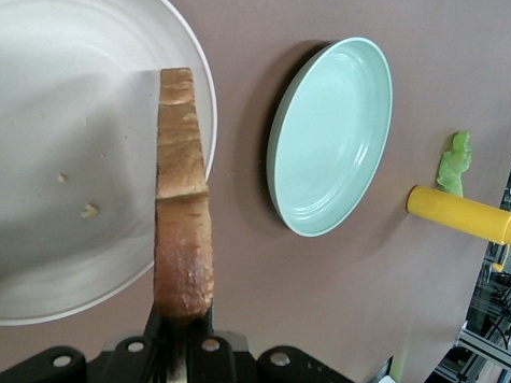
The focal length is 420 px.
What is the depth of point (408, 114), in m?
0.57
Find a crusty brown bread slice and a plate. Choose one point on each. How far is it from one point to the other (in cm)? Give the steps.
Crusty brown bread slice: at (182, 274), depth ≈ 12.6 cm
Plate: at (10, 82), depth ≈ 21.5 cm
Gap across the image ≈ 12.1 cm
Depth gap = 21.5 − 12.6 = 8.9 cm
Distance = √(gap across the image² + depth gap²) = √(12.1² + 8.9²) = 15.0 cm
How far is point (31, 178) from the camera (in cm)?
23.6
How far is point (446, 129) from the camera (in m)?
0.70
